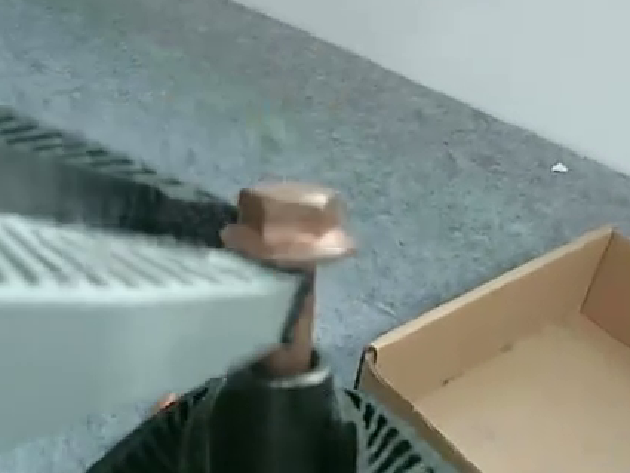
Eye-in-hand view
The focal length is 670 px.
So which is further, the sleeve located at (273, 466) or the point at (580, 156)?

The point at (580, 156) is the more distant one.

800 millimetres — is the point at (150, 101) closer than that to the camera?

Yes.

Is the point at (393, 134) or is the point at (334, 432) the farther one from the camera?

The point at (393, 134) is the more distant one.

